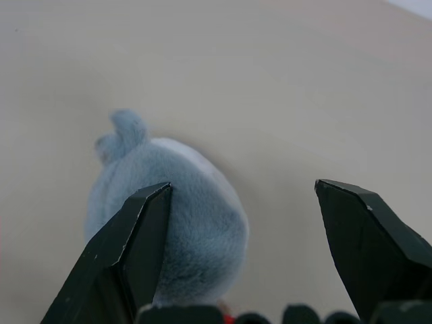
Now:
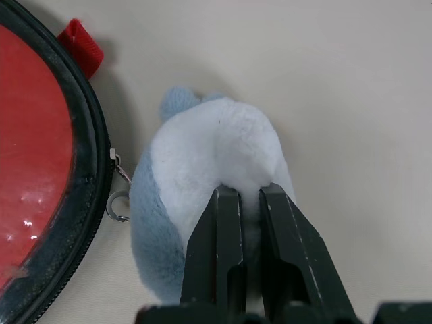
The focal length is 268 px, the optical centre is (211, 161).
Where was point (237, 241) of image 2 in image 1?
on the gripper
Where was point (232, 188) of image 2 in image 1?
moved
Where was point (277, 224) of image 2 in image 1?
on the gripper
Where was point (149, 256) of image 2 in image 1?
moved
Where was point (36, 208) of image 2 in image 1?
out of view
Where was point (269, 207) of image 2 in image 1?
on the gripper
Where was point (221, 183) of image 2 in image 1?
moved
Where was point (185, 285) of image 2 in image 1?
on the gripper
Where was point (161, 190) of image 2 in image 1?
moved
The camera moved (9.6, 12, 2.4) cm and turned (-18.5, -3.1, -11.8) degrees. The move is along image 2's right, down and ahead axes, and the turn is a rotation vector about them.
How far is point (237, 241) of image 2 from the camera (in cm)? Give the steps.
In image 1: it moves with the camera, so can't triangulate
Depth by eye ≈ 6.5 cm
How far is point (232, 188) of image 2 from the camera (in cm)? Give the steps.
In image 1: it moved, so can't triangulate
Depth by eye ≈ 8.8 cm
